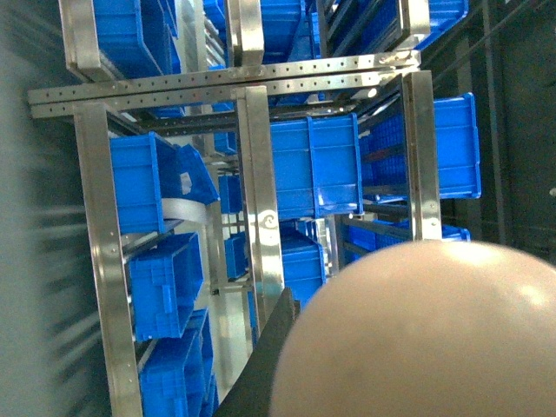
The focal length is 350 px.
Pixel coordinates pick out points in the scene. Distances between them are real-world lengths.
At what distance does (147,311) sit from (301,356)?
55.28 inches

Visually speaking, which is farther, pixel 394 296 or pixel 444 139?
pixel 444 139

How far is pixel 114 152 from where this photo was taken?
1215 millimetres

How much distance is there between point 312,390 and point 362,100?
1.53 meters

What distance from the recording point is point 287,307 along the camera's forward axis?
0.328ft

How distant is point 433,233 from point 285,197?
1.665 feet

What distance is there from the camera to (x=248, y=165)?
1193 mm

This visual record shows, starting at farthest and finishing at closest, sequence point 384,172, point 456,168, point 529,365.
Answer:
1. point 384,172
2. point 456,168
3. point 529,365

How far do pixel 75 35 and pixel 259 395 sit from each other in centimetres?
141.5

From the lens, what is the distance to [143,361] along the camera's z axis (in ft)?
4.58

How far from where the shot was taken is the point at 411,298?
0.210 feet

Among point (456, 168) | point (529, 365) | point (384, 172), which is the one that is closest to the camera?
point (529, 365)

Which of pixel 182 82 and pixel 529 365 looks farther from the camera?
pixel 182 82

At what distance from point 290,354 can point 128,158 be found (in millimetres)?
1295

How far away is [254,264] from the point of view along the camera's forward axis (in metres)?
1.21

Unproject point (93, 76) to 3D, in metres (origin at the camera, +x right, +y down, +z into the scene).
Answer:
(-0.685, -0.498, 1.237)

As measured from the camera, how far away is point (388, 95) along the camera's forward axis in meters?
1.28

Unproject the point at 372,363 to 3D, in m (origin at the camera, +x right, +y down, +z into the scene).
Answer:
(0.015, 0.025, 0.059)

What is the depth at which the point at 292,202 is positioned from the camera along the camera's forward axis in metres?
1.23

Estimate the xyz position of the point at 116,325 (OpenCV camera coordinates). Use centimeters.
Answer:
(-59.2, 38.4, 121.8)

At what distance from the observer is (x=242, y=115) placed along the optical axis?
1172 mm

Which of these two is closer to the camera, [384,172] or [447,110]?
[447,110]
